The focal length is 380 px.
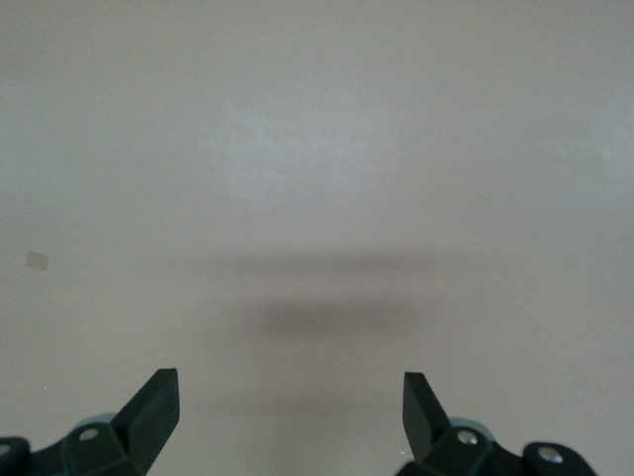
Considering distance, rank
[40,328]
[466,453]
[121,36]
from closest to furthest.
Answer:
1. [466,453]
2. [121,36]
3. [40,328]

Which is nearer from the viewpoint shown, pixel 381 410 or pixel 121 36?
pixel 121 36

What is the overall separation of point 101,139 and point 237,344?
1.146 feet

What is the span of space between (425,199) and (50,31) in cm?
56.4

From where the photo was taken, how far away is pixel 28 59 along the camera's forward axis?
0.516 metres

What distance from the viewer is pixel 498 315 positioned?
1.895 feet

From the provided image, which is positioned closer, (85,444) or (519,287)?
(85,444)

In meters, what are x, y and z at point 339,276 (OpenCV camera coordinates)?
(0.029, 0.054, 0.562)

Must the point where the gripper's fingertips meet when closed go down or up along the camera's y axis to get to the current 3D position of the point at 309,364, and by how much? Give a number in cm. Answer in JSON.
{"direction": "down", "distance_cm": 12.8}

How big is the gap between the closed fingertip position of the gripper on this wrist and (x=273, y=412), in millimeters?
471

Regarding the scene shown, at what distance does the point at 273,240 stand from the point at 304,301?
0.101m

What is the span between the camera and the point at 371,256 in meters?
0.560

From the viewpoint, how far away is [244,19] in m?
0.518

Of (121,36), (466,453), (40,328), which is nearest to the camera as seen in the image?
(466,453)

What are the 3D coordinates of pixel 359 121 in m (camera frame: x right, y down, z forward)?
(0.056, -0.166, 0.538)

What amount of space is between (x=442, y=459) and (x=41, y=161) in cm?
62.8

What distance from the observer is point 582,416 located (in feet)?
1.970

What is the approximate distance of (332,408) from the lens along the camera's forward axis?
586 millimetres

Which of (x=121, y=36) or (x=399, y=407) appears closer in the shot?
(x=121, y=36)

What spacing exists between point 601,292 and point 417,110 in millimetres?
394

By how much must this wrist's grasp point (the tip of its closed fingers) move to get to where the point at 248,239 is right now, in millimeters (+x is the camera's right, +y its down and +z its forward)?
(-92, -60, 388)

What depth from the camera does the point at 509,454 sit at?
4.14 inches

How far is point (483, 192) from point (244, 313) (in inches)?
15.44

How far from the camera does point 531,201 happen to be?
55.9cm

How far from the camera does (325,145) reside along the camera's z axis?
0.540m

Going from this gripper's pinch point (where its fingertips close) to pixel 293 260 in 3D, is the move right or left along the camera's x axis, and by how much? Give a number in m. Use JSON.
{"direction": "left", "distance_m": 0.027}

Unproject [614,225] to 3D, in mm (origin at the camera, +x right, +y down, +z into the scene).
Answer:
(441, -21, 567)
